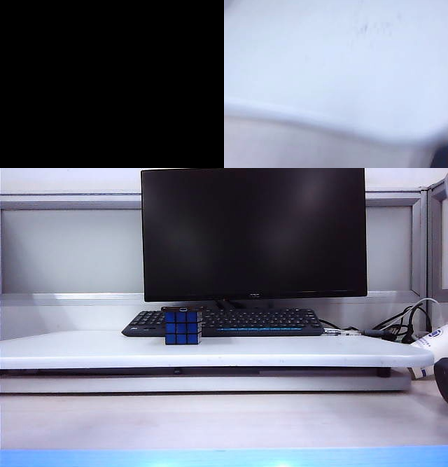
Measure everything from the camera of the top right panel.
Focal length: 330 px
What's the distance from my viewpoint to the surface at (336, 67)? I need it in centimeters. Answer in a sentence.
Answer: The distance from the camera to the surface at (336, 67) is 31.5 centimeters.
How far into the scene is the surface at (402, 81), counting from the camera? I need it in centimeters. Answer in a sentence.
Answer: The distance between the lens and the surface at (402, 81) is 29.0 centimeters.
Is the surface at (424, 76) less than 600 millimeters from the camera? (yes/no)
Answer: Yes.
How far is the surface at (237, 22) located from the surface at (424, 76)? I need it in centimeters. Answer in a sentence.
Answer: The surface at (424, 76) lies at a distance from the surface at (237, 22) of about 22.8 centimeters.
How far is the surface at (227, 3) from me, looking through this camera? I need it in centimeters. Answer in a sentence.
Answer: In camera coordinates, the surface at (227, 3) has a depth of 42.6 centimeters.
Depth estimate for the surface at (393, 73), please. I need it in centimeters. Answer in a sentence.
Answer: The surface at (393, 73) has a depth from the camera of 29.8 centimeters.
